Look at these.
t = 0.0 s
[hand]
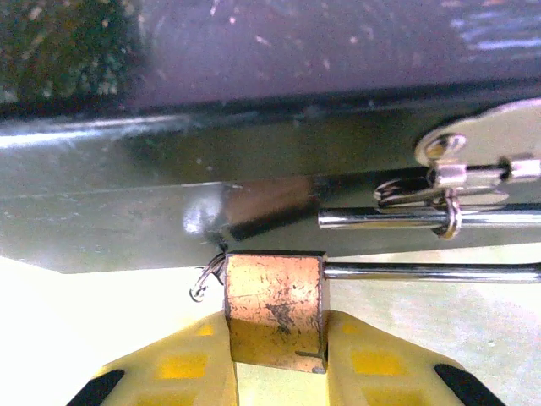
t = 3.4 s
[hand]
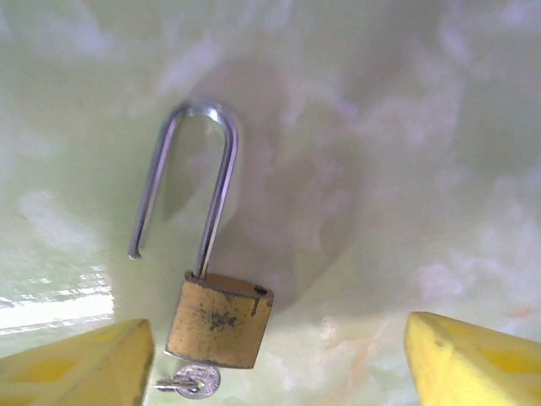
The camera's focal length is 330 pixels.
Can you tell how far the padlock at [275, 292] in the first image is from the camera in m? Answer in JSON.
{"value_m": 0.084}
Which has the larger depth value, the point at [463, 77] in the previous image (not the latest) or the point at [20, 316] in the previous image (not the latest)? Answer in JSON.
{"value": "point at [20, 316] in the previous image (not the latest)"}
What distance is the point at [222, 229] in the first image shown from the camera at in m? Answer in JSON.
{"value_m": 0.091}
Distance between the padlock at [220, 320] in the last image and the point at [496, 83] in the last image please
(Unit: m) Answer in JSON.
{"value_m": 0.127}
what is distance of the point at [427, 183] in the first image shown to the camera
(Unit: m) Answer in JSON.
{"value_m": 0.065}
